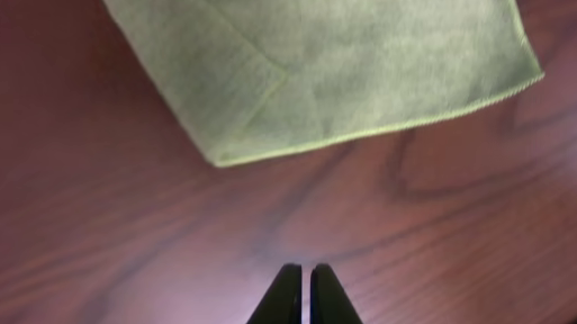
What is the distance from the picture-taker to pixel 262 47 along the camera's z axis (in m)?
0.23

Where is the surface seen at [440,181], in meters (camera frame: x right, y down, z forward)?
(0.104, 0.013, 0.245)

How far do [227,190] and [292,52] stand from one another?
9.5cm

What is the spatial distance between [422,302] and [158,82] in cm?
22.0

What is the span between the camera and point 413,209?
0.24 metres

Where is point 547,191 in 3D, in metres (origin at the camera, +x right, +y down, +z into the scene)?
(0.190, 0.022, 0.258)

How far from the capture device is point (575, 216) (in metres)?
0.26

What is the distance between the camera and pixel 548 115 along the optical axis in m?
0.26

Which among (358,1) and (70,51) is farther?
(358,1)

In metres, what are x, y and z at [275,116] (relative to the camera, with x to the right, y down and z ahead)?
(-0.008, -0.028, 0.227)

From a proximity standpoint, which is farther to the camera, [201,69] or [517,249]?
[517,249]

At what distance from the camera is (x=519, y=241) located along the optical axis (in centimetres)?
25.4

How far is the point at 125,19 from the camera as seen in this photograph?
0.21m

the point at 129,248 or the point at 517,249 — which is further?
the point at 517,249

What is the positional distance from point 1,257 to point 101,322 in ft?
0.21

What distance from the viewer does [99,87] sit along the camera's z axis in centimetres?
21.1

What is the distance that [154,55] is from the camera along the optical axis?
216 millimetres

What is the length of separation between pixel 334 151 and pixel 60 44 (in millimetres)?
171

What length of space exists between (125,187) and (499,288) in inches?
10.13

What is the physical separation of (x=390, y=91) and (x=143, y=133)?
157mm

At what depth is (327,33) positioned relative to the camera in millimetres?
231
